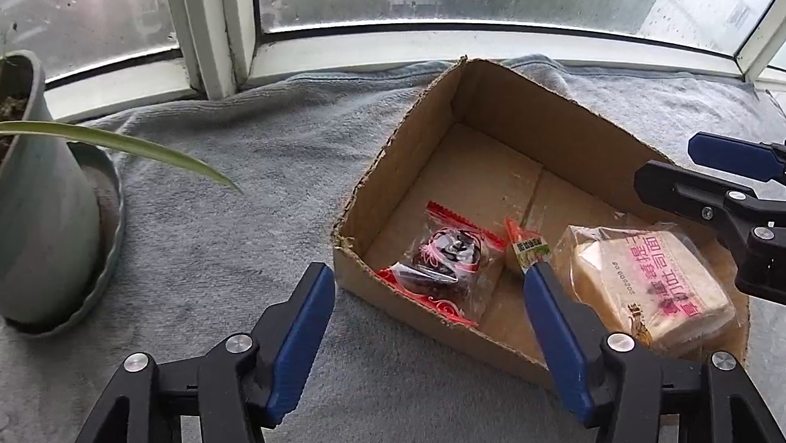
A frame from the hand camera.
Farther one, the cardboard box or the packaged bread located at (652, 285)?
the cardboard box

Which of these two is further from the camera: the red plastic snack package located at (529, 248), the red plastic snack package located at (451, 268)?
the red plastic snack package located at (529, 248)

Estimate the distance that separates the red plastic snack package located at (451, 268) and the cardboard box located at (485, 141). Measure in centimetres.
12.9 centimeters

